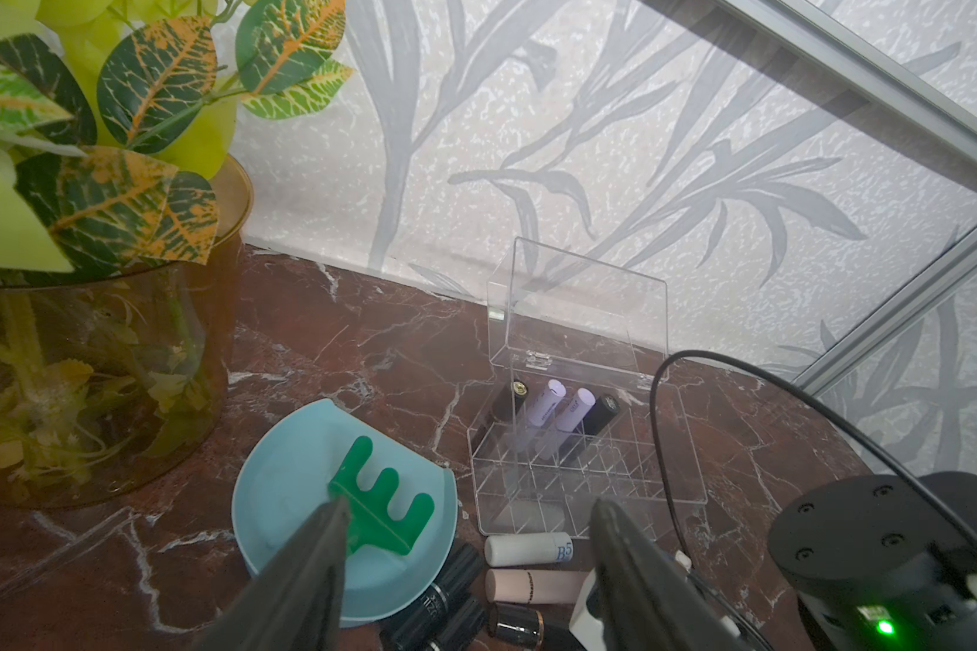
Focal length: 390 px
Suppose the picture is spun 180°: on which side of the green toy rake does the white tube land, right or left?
left
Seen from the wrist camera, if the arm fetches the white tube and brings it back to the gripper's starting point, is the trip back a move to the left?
yes
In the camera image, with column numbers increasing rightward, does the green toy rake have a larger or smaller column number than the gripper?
smaller
